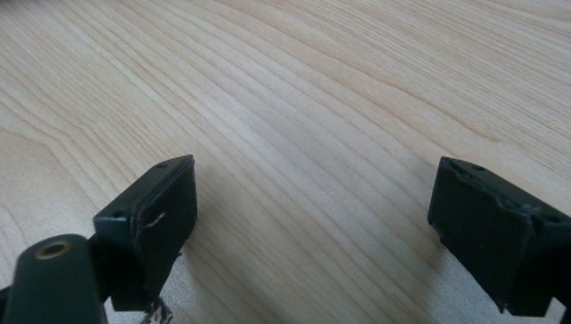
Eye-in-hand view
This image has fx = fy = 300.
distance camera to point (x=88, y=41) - 15.3 cm
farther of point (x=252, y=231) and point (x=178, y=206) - Point (x=252, y=231)
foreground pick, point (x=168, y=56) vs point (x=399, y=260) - Point (x=399, y=260)
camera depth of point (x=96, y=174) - 12.3 cm
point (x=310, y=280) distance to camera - 10.3 cm
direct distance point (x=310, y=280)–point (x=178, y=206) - 5.2 cm
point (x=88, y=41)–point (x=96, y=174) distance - 7.8 cm
